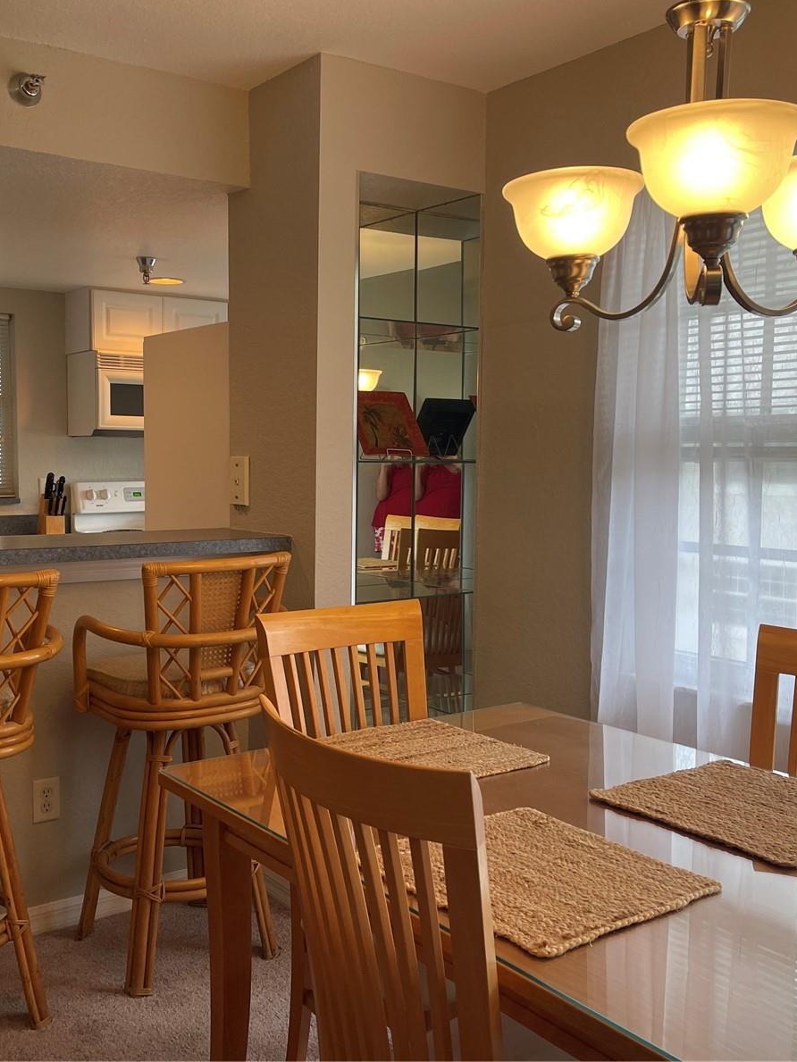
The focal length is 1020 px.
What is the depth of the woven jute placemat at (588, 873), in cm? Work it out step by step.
Edge pixels: (492, 813), (708, 897)
True span ≈ 28.5 cm
Apparent span = √((708 − 492)² + (897 − 813)²) = 232 px
Distance = focal length × true span / apparent span = 1020 × 28.5 / 232 = 125.3 cm
